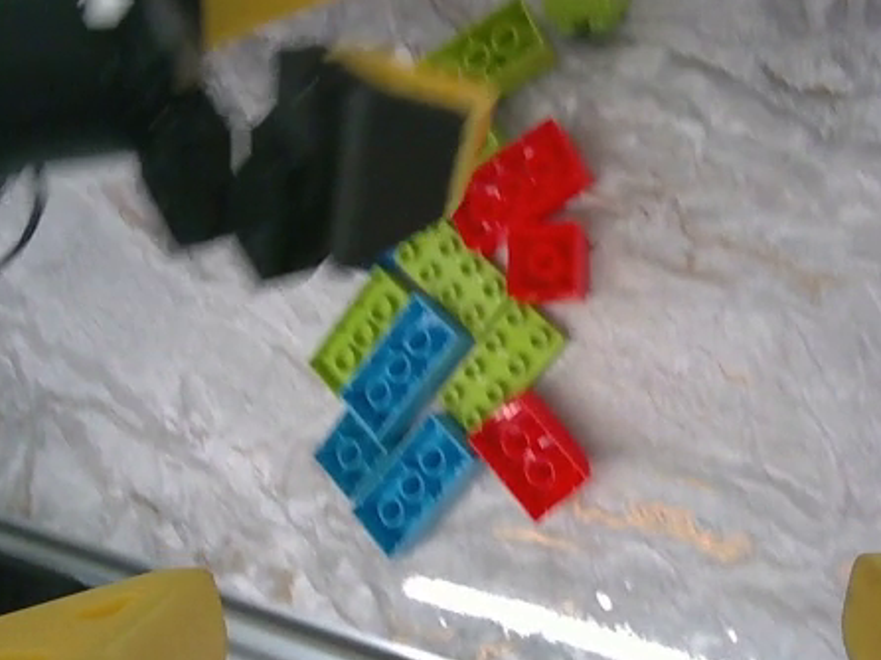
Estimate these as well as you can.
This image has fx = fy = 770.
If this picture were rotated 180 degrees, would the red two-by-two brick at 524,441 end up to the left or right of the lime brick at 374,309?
Left
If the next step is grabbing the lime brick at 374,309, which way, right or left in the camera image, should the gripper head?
Left
